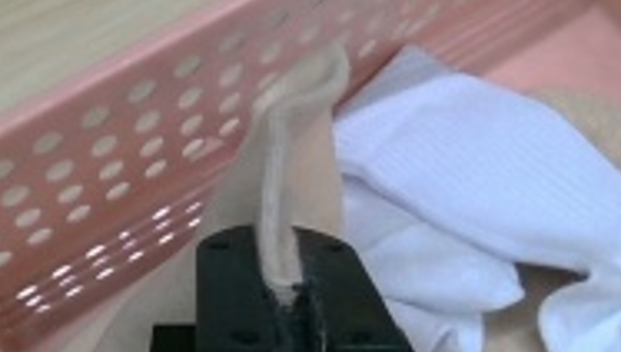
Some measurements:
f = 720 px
in the picture how much farther away the spot at (250, 31) is than the spot at (34, 114)
(A) 3.4 centimeters
(B) 13.1 centimeters
(C) 6.7 centimeters
(D) 25.8 centimeters
Answer: (A)
Give an estimate of the distance between the spot at (227, 154) and the white socks at pixel (539, 224).
(A) 49.1 centimeters
(B) 10.9 centimeters
(C) 104.4 centimeters
(D) 23.1 centimeters
Answer: (B)
From where this photo was taken, how far away is the white socks at pixel (539, 224)?
(A) 24.3 centimeters
(B) 6.1 centimeters
(C) 15.3 centimeters
(D) 9.7 centimeters
Answer: (A)
The spot at (91, 264) is how far from the camera?
(A) 5.2 centimeters
(B) 24.4 centimeters
(C) 11.3 centimeters
Answer: (B)
So is the spot at (410, 74) further from the camera than 15 centimeters, would you say?
(A) No
(B) Yes
Answer: (B)
Camera-to-spot at (443, 280) range?
(A) 10.8 centimeters
(B) 21.8 centimeters
(C) 30.9 centimeters
(D) 15.3 centimeters
Answer: (B)
What is the depth value of the spot at (28, 161)?
(A) 19.1 centimeters
(B) 81.8 centimeters
(C) 39.6 centimeters
Answer: (A)
From the camera, how far is the spot at (227, 154)?
(A) 14.2 centimeters
(B) 26.6 centimeters
Answer: (B)
